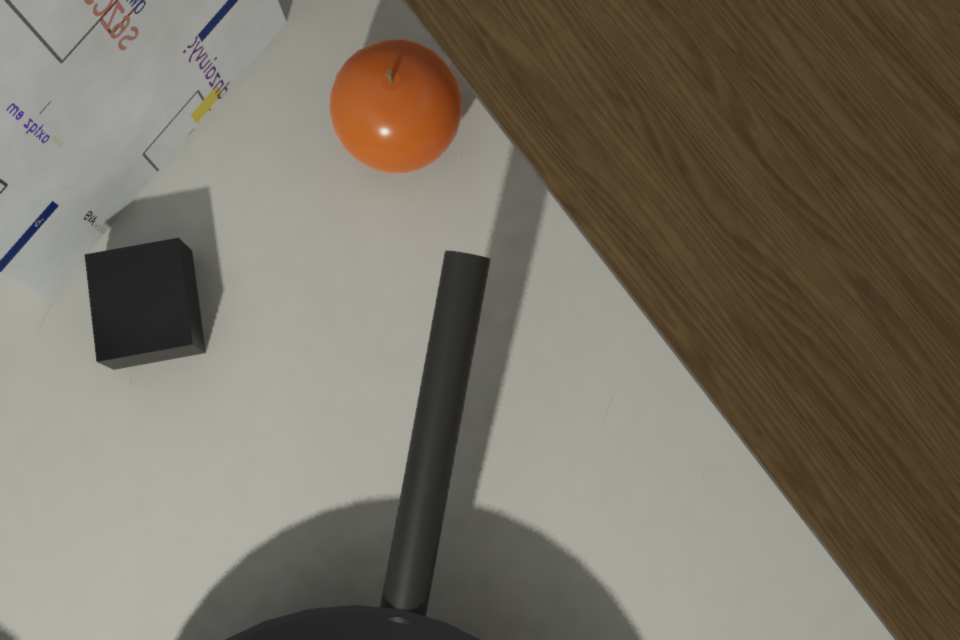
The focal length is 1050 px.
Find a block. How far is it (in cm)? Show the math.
Pixel: (144, 304)
Opposite edges: (136, 245), (151, 362)
Size in the image = sqrt((151 - 136)^2 + (362 - 245)^2) = 118 px
True size ≈ 6.0 cm
Depth = focal length * true size / size in the image = 1050 * 6.0 / 118 = 53.4 cm
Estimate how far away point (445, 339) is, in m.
0.482
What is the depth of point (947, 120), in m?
1.416
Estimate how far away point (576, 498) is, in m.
0.534
